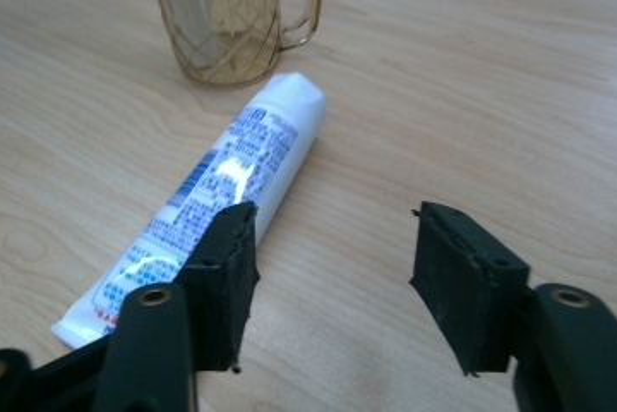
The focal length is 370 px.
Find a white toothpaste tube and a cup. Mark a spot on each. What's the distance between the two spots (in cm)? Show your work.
White toothpaste tube: at (245, 169), depth ≈ 16.2 cm
Cup: at (228, 33), depth ≈ 22.0 cm
Gap across the image ≈ 8.8 cm
Depth gap = 22.0 − 16.2 = 5.8 cm
Total distance = √(gap across the image² + depth gap²) = √(8.8² + 5.8²) = 10.5 cm
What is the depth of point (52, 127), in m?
0.223
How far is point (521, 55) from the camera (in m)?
0.266
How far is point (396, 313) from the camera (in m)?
0.158
